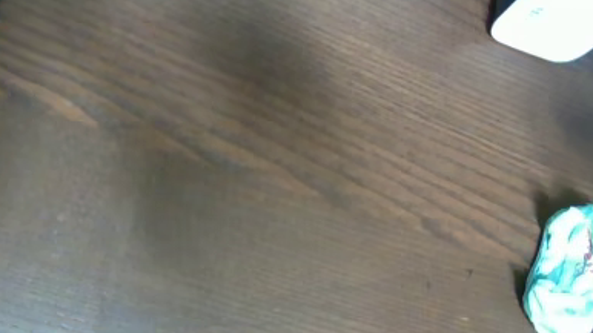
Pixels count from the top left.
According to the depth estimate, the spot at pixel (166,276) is 12.4 in from the camera.
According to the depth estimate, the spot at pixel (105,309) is 11.8 in from the camera.
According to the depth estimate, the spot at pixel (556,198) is 16.9 in from the camera.
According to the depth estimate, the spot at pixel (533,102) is 17.6 in from the camera.
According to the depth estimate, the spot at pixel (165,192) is 13.0 in from the camera.
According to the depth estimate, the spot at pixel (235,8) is 15.0 in from the camera.
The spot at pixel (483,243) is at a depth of 15.6 in.
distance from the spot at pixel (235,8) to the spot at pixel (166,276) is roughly 8.1 in
